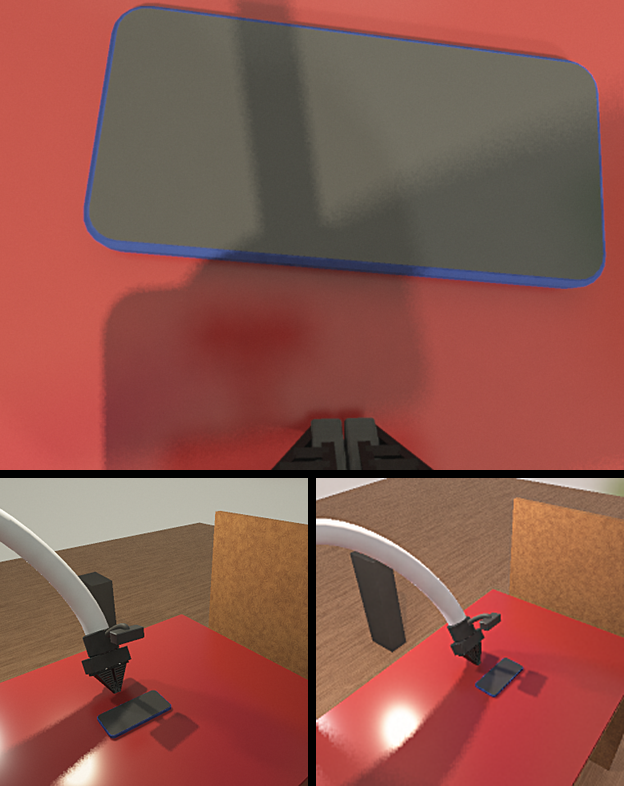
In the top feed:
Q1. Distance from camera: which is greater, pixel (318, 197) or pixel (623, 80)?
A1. Pixel (623, 80).

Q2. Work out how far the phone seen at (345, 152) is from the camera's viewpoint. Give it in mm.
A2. 138 mm.

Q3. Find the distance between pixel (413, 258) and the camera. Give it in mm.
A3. 135 mm.

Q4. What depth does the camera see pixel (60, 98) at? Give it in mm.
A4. 141 mm.

